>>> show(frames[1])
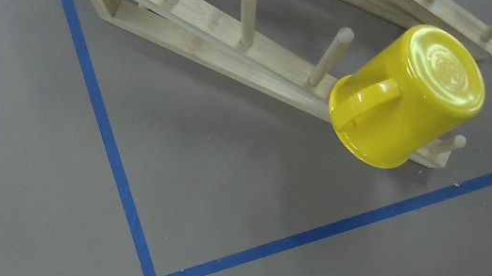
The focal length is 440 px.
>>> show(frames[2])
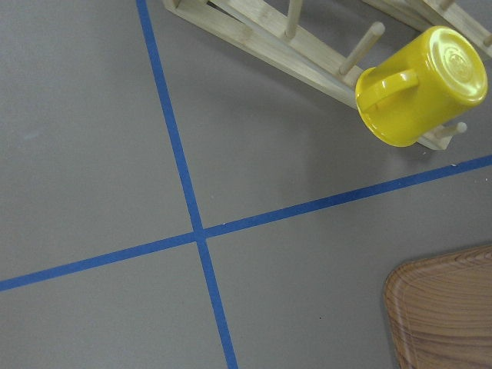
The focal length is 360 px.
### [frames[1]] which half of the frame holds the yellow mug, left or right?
right

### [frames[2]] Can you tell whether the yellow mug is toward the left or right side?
right

